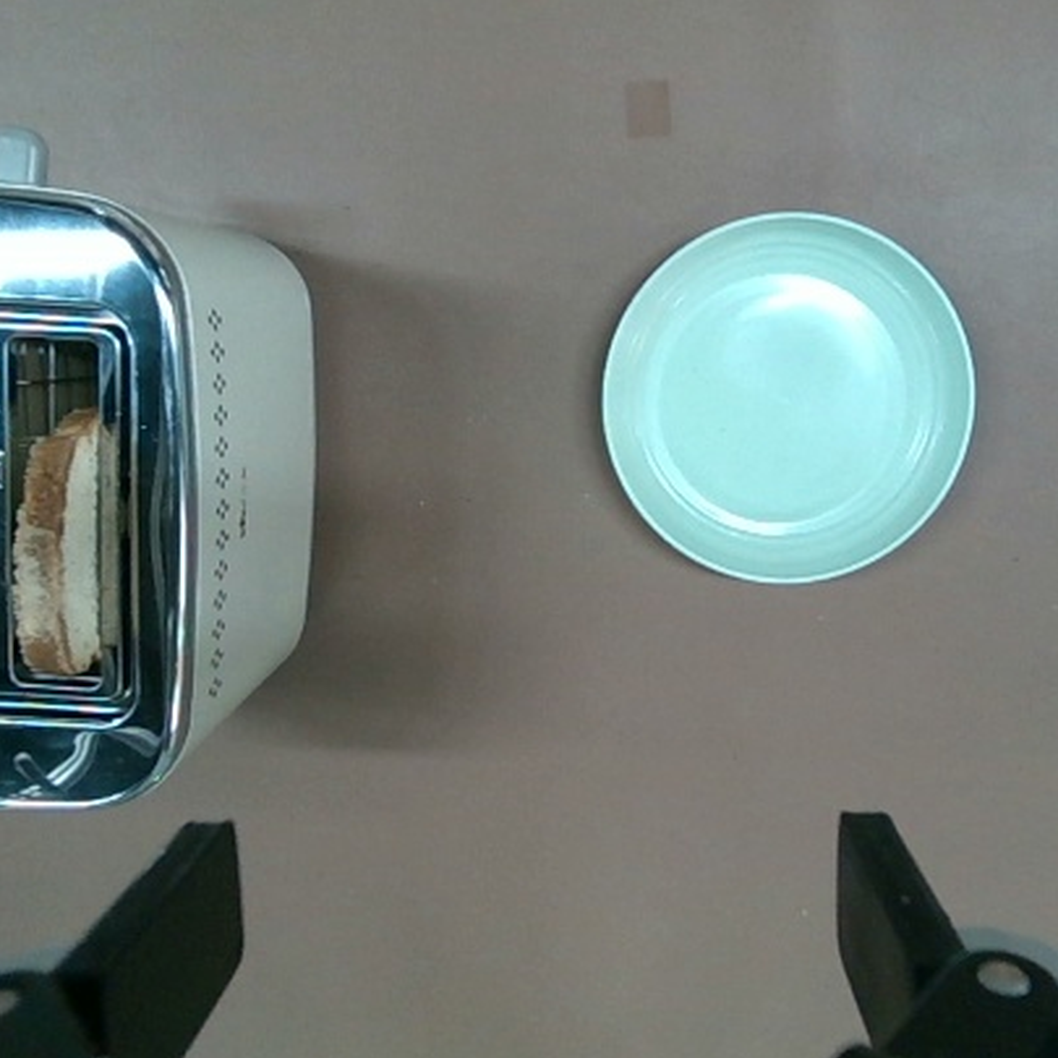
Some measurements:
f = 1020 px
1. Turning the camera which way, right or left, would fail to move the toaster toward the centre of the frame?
Right.
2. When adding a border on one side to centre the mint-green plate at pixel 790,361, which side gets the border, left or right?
Right.
